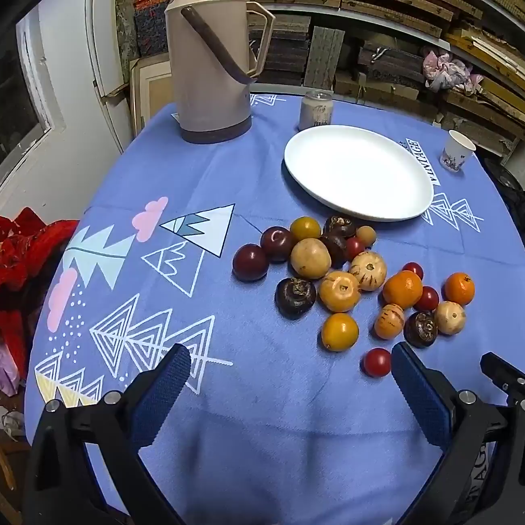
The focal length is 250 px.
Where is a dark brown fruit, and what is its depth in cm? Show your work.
Position in the image: (278, 241)
Edge pixels: (268, 258), (284, 228)
Size in pixels = sqrt((284 - 268)**2 + (258 - 228)**2) = 34 px
Actual size ~ 3.9 cm
Depth = focal length * actual size / size in pixels = 250 * 3.9 / 34 = 28.7 cm
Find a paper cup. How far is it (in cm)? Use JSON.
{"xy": [459, 146], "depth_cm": 38.9}
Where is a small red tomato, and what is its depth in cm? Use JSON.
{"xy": [376, 362], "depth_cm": 22.7}
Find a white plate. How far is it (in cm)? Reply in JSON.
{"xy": [354, 170], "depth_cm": 39.4}
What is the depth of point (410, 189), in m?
0.382
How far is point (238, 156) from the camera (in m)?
0.402
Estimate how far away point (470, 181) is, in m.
0.445
